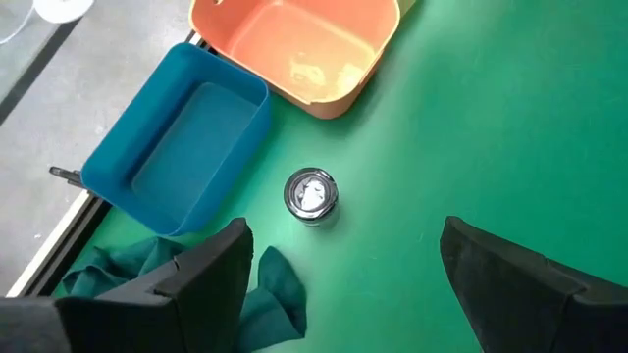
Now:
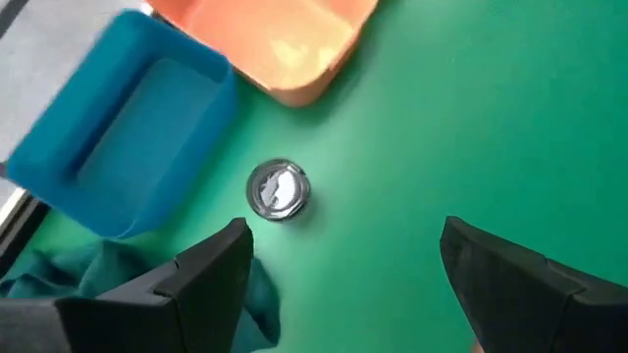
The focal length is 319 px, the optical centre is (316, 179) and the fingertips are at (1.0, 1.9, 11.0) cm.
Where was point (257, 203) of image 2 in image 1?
[293, 206]
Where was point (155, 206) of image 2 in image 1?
[202, 208]
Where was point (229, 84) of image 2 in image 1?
[265, 104]
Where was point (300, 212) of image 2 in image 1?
[328, 214]
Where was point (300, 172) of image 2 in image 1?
[330, 179]
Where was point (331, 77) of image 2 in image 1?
[358, 93]
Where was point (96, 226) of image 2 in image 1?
[151, 224]
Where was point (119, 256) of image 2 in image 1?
[171, 251]
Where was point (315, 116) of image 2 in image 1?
[344, 127]
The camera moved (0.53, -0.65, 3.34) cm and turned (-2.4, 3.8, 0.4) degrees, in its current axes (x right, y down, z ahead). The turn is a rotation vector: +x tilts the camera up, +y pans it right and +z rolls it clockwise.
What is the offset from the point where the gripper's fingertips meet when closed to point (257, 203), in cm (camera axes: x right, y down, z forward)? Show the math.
In image 1: (293, 206)
Lens distortion: small
With the camera's turn undone = (293, 206) rotated by (2.4, -3.8, -0.4) degrees = (272, 193)
Shift in x = 272 - 257 = 15 px
Pixels from centre = 272 - 316 = -44 px
Depth = (focal length · move right - pixels from centre · move ahead) / shift = (319 · 0.53 - (-44) · 3.34) / 15 = (169.07 - (-146.96)) / 15 = 316.03 / 15 = 21.1 cm
Right of the camera = (x - centre x) · depth / focal length = (257 - 316) · 21.1 / 319 = -3.9 cm
Down from the camera = (y - centre y) · depth / focal length = (203 - 179) · 21.1 / 319 = 1.6 cm
From the fingertips = (right, down, depth) - fingertips = (-3.9, 1.6, 21.1) - (1.0, 1.9, 11.0) = (-4.9, -0.3, 10.1) cm
Between the fingers? no
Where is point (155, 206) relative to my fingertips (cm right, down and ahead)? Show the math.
In image 1: (202, 208)
Lens distortion: small
With the camera's turn undone = (202, 208) rotated by (2.4, -3.8, -0.4) degrees = (178, 196)
Shift in x = 178 - 155 = 23 px
Pixels from centre = 178 - 316 = -138 px
Depth = (focal length · move right - pixels from centre · move ahead) / shift = (319 · 0.53 - (-138) · 3.34) / 23 = (169.07 - (-460.92)) / 23 = 629.99 / 23 = 27.4 cm
Right of the camera ≈ -14.0 cm
Down from the camera ≈ 2.3 cm
From the fingertips = (right, down, depth) - fingertips = (-14.0, 2.3, 27.4) - (1.0, 1.9, 11.0) = (-15.0, 0.4, 16.4) cm
Between the fingers? no
